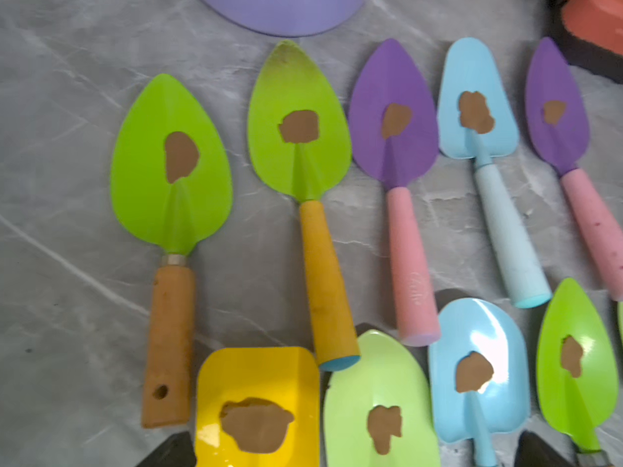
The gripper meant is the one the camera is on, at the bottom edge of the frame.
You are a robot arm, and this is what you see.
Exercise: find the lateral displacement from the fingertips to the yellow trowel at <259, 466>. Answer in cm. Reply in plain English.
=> About 5.3 cm to the left, I think.
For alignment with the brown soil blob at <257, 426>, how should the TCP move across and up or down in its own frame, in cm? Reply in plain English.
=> To line the gripper up with the brown soil blob at <257, 426> in its own frame, it should move 5.4 cm to the left and 7.6 cm down.
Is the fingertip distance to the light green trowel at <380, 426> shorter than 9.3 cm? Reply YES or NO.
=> NO
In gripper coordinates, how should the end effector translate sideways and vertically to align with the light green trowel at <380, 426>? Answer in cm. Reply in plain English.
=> To line the gripper up with the light green trowel at <380, 426> in its own frame, it should move 1.9 cm to the right and 9.3 cm down.
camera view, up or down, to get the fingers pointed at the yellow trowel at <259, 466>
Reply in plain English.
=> Go down to aim at the yellow trowel at <259, 466>.
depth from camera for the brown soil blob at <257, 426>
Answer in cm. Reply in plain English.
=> It's roughly 19.3 cm from the lens.
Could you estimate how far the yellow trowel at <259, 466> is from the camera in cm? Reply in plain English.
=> Its depth is about 19.3 cm.
